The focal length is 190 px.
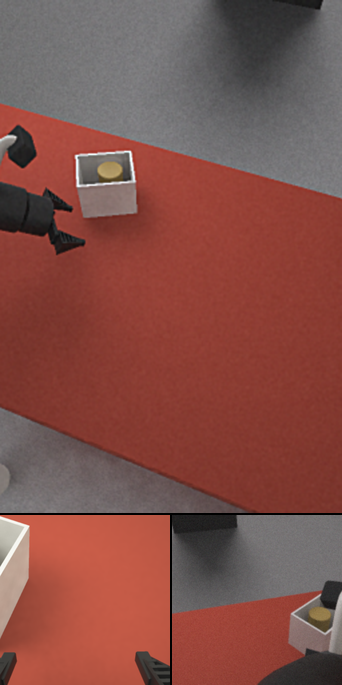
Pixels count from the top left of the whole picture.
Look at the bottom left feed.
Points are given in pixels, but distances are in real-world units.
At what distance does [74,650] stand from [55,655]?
2.1 cm

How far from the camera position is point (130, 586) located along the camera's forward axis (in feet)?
0.904

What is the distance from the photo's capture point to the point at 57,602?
0.230 metres

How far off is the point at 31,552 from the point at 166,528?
27.4 centimetres

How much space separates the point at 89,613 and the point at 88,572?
0.065 metres

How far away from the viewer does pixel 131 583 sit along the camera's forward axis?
279 millimetres

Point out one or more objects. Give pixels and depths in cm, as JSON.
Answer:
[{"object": "bin", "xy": [2, 587], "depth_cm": 15.0}]

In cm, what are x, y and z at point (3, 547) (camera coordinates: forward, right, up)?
(19.6, -8.6, 5.6)

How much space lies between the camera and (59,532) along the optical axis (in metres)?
0.298

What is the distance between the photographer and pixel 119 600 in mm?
257

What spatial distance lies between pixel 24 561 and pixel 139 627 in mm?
159

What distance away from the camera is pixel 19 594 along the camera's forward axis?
21.7 cm

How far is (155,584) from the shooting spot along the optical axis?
29.1cm

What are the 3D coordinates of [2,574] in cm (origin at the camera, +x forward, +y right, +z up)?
(14.2, -6.3, 1.9)

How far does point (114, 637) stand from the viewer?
22.6 cm
